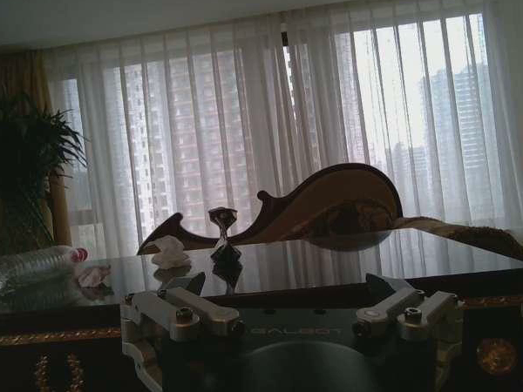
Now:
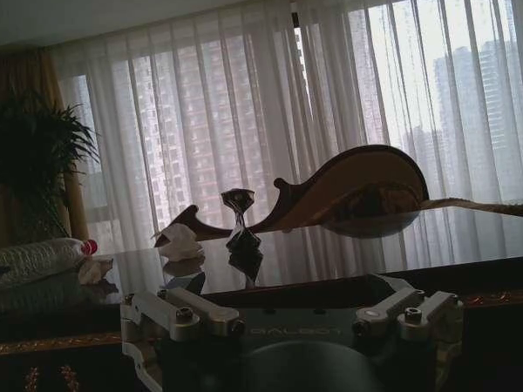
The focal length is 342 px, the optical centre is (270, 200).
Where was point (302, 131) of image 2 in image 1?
[286, 145]
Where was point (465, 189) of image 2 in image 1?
[437, 207]
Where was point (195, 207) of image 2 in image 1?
[180, 215]
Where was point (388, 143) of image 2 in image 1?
[367, 161]
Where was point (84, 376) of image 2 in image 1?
[86, 365]
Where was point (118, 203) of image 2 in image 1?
[102, 207]
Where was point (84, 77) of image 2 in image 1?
[74, 80]
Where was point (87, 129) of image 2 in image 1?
[76, 133]
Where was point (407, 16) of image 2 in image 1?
[389, 42]
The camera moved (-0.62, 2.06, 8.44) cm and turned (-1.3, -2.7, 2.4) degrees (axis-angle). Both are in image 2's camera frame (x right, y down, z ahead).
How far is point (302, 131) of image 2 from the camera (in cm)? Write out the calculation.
Same point in image 1: (286, 145)
Lens distortion: small
With the camera's turn undone = (286, 145) rotated by (1.3, 2.7, -2.4) degrees = (300, 136)
Shift in y = 136 − 131 = 5 px, too small to triangulate
Estimated depth ≈ 258.0 cm
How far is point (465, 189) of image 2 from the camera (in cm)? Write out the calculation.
Same point in image 1: (437, 207)
Lens distortion: small
With the camera's turn undone = (437, 207) rotated by (1.3, 2.7, -2.4) degrees = (457, 192)
Shift in x = 457 − 465 = -8 px, too small to triangulate
Estimated depth ≈ 244.8 cm
